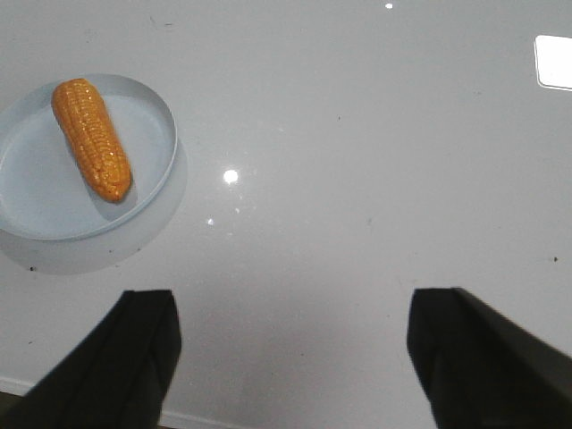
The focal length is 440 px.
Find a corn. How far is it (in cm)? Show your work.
Pixel: (78, 106)
Edges: (72, 150), (115, 130)
Size in the image = sqrt((115 - 72)^2 + (150 - 130)^2) = 47 px
Physical size ≈ 4.0 cm
Depth = focal length * physical size / size in the image = 440 * 4.0 / 47 = 37.4 cm
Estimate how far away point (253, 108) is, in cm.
44.8
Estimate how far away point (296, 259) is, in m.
0.37
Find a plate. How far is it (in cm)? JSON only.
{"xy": [48, 203], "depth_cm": 40.0}
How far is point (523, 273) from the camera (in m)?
0.36
